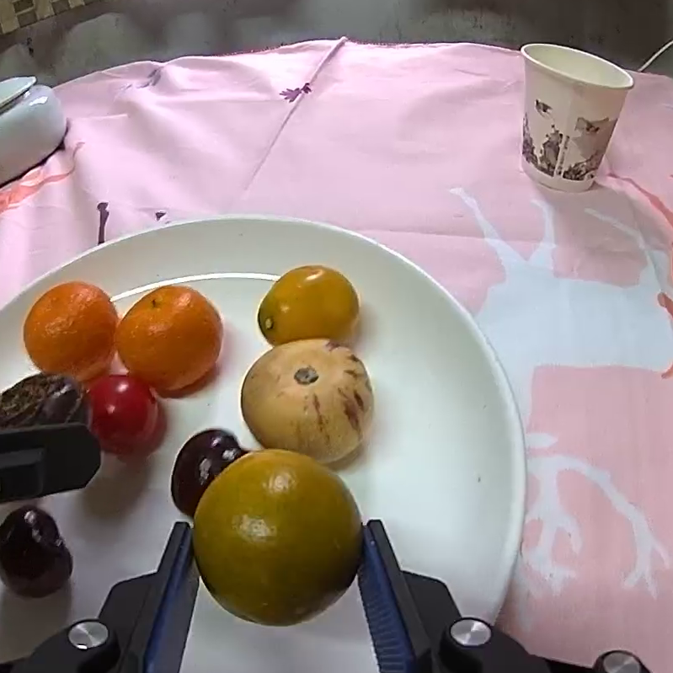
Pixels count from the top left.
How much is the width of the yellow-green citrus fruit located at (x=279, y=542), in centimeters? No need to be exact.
4 centimeters.
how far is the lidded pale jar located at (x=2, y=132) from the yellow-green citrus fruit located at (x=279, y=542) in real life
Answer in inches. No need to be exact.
19 inches.
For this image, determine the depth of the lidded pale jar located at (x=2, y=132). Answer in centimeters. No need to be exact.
39 centimeters.
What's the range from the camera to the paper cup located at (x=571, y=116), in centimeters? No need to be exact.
23 centimeters.
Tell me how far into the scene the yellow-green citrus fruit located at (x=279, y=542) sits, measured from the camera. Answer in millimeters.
103 millimeters.
